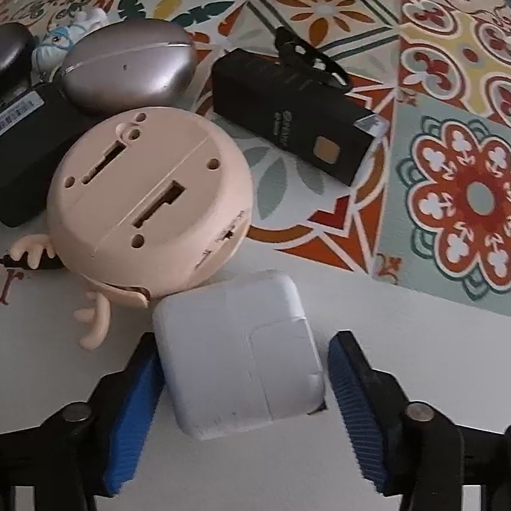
Query: If this photo were rotated 90 degrees clockwise, would the white cube-shaped power adapter be above or below the peach round toy?
Result: Below
Query: Dragging the peach round toy to the right in the image: toward the centre or away from the centre?
Result: Toward the centre
Query: If the photo were a map with north at the top, would the white cube-shaped power adapter be north of the peach round toy?
Result: No
